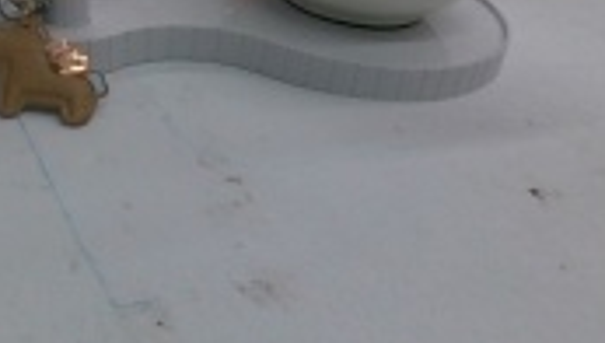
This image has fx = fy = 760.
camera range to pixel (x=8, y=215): 8.8 inches
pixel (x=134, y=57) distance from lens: 12.5 inches
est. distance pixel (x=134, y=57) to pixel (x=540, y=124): 7.0 inches
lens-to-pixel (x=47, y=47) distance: 11.2 inches
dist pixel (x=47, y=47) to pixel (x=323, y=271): 5.5 inches
